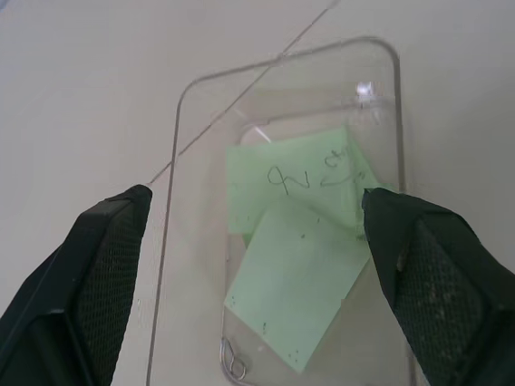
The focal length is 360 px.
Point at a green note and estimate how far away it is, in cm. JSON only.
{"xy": [302, 264], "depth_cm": 16.1}
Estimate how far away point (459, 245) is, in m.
0.064
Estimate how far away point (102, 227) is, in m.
0.071
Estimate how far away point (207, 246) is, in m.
0.202
